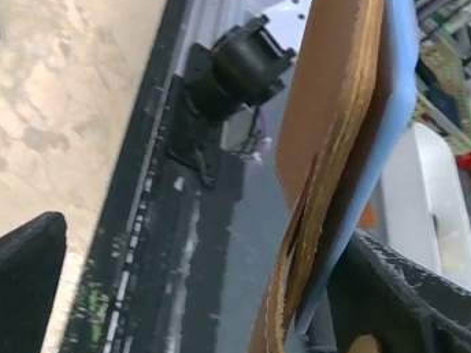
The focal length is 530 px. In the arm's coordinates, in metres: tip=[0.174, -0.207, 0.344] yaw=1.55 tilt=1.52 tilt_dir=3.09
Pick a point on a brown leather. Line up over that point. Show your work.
Brown leather: pixel (337, 97)
Spot straight below the gripper: (195, 226)
Gap right in the image ≈ -0.006 m (measured in the arm's xy plane; from this camera angle, the point appears right of the landing spot)
Gap up in the image ≈ -0.002 m
Image right, in the arm's axes = (cos(yaw), sin(yaw)) = (cos(1.55), sin(1.55)) = (0.021, 1.000)
Image up, in the arm's axes = (-sin(yaw), cos(yaw)) = (-1.000, 0.021)
Move = gap right · image right + gap up · image up = -0.006 · (0.021, 1.000) + (-0.002) · (-1.000, 0.021) = (0.002, -0.006) m
New position = tip + move = (0.174, -0.207) + (0.002, -0.006) = (0.176, -0.213) m
Length of the move = √(0.002² + (-0.006)²) = 0.006 m
Lined up before the move (within 0.02 m)? 0.006 < 0.02, so yes
